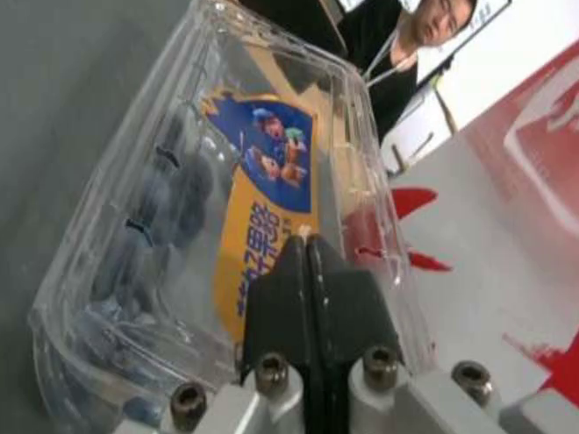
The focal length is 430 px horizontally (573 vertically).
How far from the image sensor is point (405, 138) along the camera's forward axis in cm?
302.5

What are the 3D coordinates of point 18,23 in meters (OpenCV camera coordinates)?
(-0.105, -0.056, 0.161)

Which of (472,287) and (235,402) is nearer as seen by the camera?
(235,402)

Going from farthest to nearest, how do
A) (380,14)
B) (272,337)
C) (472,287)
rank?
1. (380,14)
2. (472,287)
3. (272,337)

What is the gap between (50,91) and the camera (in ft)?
0.523

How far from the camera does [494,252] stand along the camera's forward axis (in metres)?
0.314

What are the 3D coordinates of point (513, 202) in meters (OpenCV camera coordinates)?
(0.164, -0.008, 0.322)

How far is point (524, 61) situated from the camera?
2859 mm

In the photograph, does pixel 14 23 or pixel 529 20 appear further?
pixel 529 20

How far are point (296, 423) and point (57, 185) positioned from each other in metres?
0.104

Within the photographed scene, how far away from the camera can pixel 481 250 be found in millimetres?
321

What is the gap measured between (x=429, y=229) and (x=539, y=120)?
10.4 cm

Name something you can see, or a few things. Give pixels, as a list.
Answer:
- glossy clear lid (261,174)

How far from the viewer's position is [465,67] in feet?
9.285

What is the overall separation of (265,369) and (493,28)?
304.8 cm

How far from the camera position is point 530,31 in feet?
9.032

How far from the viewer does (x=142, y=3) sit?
0.874 ft

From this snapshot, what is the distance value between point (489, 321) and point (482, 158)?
0.120 metres
